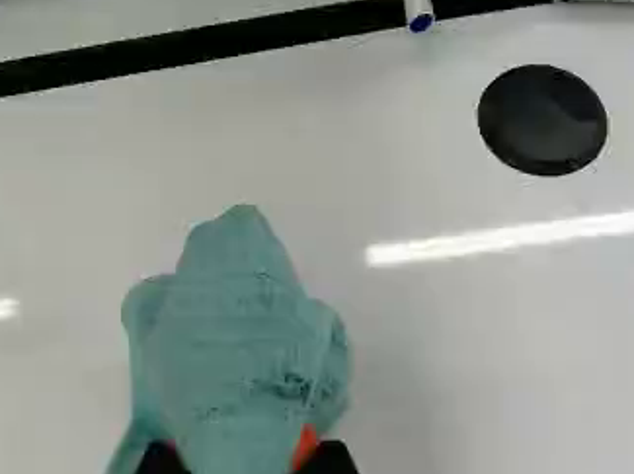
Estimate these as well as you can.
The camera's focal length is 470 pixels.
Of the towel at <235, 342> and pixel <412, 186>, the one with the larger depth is pixel <412, 186>.
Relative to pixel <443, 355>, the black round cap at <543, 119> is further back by eight centimetres.
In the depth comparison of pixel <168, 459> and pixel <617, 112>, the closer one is pixel <168, 459>.
